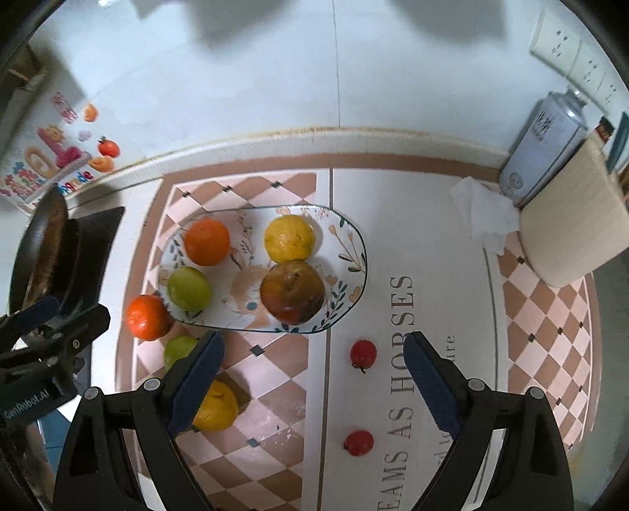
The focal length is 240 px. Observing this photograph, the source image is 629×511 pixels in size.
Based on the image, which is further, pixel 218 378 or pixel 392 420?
pixel 218 378

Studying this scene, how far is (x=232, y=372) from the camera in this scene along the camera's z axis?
0.262m

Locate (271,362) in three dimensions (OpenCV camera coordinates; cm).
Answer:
(-4.8, 11.0, 26.4)

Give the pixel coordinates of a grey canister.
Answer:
[543,149]

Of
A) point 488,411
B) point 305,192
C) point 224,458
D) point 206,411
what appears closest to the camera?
point 488,411

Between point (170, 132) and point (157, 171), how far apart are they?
105mm

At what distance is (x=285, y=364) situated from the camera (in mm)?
262

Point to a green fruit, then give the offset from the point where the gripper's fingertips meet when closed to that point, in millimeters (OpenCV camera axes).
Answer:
(179, 350), offset (-151, 56, 102)

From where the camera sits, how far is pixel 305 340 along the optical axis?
0.270 m

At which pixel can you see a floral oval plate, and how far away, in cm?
(356, 252), 27.7 cm

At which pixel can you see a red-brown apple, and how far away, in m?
(292,292), 0.225 m

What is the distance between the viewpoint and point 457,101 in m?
0.242

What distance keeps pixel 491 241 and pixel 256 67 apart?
1.315 ft

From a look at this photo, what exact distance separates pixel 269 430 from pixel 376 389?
134mm

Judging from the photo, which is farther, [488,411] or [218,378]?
[218,378]

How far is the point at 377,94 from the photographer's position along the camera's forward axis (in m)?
0.261

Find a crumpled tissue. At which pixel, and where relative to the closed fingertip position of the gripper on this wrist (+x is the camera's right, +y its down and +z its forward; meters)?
(486,220), offset (0.255, -0.106, 0.160)

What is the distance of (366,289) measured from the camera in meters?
0.284

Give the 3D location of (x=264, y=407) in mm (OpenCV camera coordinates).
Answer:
(-56, 162, 245)

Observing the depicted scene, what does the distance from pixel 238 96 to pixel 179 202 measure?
20.3 centimetres

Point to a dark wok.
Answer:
(41, 252)

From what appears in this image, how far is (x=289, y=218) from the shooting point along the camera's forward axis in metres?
0.261

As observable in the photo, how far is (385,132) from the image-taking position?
0.320 metres
